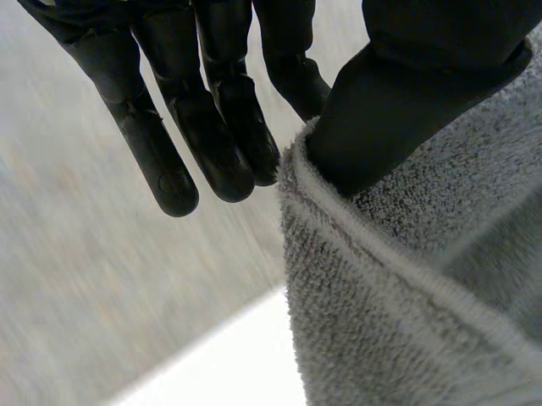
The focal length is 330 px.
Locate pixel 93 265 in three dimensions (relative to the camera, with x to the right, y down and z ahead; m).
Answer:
(-0.323, 0.108, 0.599)

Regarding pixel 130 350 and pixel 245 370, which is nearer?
pixel 245 370

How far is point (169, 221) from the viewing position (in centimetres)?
65.2

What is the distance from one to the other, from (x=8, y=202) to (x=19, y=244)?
7.3 cm

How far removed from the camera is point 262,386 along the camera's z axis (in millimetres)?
471

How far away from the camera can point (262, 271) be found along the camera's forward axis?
0.730m

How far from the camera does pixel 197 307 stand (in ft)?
2.210

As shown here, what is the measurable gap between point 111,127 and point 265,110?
316 millimetres

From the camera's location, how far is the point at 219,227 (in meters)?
0.692

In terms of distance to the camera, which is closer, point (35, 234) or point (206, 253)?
point (35, 234)

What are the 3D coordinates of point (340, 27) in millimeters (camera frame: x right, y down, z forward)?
(170, -441, 815)

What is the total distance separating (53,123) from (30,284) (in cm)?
28.0

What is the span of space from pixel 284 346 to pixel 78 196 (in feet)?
1.450

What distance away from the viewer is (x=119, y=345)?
0.616 m

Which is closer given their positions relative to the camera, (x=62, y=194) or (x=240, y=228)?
(x=62, y=194)

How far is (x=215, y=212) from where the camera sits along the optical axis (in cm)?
68.9

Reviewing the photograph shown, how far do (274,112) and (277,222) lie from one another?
0.816 ft

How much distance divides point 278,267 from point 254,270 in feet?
0.185

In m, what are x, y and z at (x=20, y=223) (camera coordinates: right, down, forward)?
(-0.424, 0.030, 0.556)

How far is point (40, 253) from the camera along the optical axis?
56.7 centimetres

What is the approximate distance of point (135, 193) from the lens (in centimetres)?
62.8
